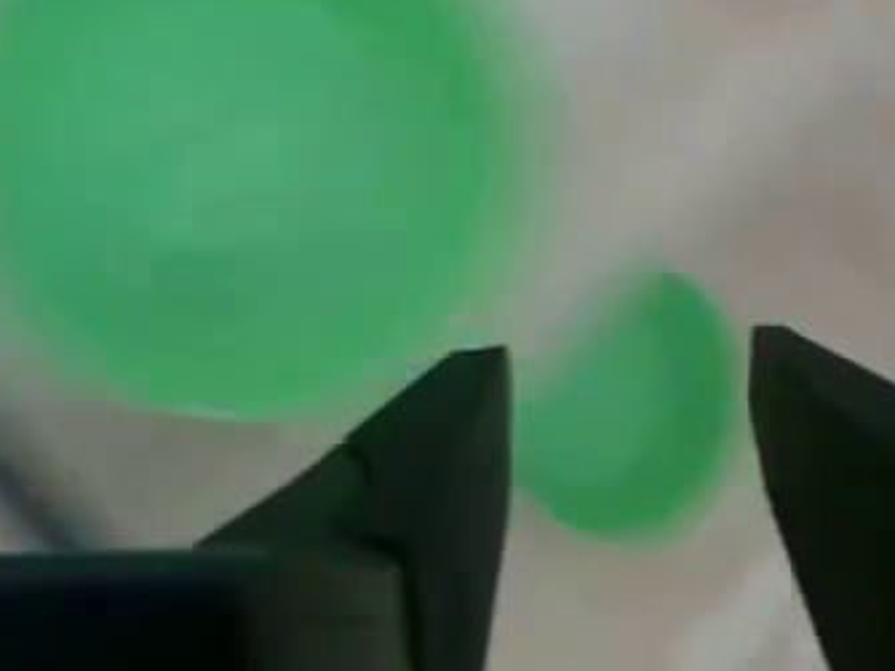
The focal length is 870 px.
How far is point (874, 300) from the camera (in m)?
0.47
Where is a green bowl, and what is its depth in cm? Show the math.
Location: (626, 423)
Edge pixels: (542, 506), (730, 335)
Size in the image = sqrt((730 - 542)^2 + (506 - 335)^2) = 254 px
Real size: about 12.2 cm
Distance = focal length * real size / size in the image = 870 * 12.2 / 254 = 41.8 cm
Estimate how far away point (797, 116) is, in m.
0.47
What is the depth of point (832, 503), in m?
0.08
